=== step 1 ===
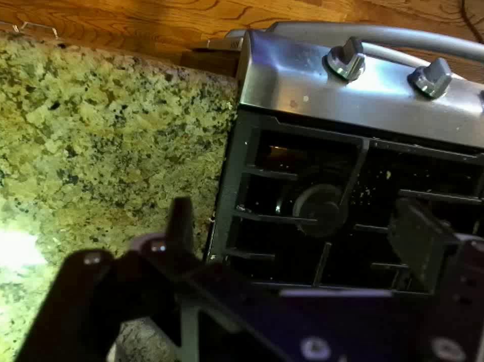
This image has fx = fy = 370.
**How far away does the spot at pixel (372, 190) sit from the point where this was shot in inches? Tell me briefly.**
21.4 in or so.

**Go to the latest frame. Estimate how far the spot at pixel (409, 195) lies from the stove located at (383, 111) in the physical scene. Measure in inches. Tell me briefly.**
Approximately 5.7 in.

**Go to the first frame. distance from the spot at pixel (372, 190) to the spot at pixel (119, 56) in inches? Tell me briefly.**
Somewhere around 15.2 in.

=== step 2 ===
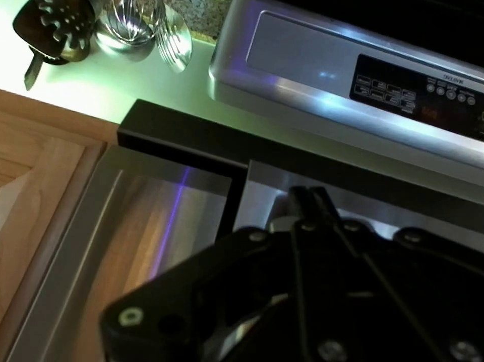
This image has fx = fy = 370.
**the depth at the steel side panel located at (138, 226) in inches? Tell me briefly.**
Its depth is about 8.0 in.

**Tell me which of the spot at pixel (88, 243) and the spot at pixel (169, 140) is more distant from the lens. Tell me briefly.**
I think the spot at pixel (169, 140).

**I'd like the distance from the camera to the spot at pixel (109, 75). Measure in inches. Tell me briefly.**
About 27.6 in.

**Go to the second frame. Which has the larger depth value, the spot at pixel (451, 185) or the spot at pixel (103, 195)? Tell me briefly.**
The spot at pixel (451, 185) is the farther one.

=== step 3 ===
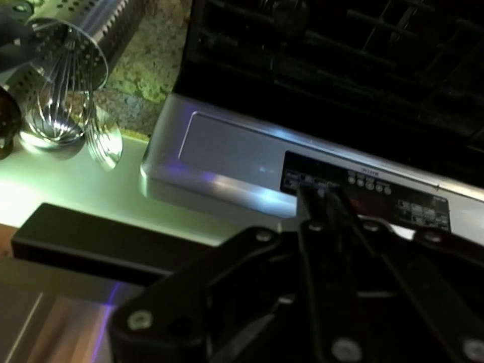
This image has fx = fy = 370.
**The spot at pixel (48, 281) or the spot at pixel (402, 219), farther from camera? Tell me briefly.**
Farther: the spot at pixel (402, 219)

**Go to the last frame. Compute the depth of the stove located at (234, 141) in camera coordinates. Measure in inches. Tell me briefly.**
That's 25.1 in.

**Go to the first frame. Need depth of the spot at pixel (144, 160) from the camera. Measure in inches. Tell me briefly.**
18.3 in from the camera.

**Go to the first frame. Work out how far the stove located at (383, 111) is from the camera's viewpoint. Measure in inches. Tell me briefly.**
Around 18.8 in.

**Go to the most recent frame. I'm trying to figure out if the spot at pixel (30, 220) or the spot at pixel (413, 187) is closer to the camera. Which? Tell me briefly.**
The spot at pixel (30, 220) is closer.

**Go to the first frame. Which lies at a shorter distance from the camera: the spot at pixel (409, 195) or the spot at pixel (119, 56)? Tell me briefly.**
The spot at pixel (119, 56) is closer to the camera.

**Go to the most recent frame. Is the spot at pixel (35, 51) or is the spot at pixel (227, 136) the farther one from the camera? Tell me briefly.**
The spot at pixel (227, 136), it's more distant.

